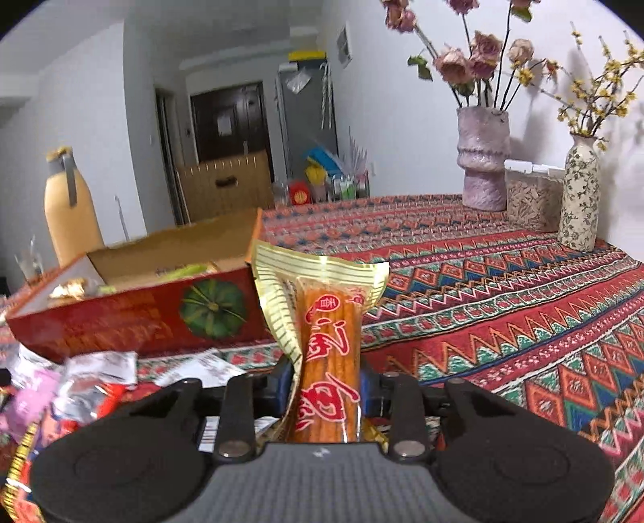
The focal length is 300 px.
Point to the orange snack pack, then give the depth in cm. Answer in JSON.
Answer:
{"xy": [328, 354], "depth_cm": 12.3}

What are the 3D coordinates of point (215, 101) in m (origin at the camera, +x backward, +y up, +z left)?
(-3.909, 3.041, 1.730)

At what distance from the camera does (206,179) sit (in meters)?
1.139

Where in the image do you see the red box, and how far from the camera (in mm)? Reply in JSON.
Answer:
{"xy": [133, 318], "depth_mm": 226}

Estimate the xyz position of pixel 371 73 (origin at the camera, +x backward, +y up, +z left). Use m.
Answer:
(-1.449, 1.311, -0.292)

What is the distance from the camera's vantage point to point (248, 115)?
4.116 meters

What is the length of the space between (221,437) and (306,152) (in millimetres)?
3180

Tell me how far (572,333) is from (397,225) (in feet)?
1.218

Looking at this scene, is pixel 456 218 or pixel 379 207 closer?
pixel 456 218

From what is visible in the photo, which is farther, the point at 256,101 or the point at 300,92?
the point at 256,101

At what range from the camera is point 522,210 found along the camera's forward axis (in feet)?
1.524

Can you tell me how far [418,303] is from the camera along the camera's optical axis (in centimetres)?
28.5

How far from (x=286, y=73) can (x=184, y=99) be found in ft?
7.403

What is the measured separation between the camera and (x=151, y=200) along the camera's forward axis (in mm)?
2669

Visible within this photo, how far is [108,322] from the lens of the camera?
0.223m

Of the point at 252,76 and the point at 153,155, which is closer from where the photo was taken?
the point at 153,155

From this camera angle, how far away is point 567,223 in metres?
0.364

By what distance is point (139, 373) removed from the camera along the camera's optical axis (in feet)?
0.739

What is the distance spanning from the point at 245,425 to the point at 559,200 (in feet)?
1.993
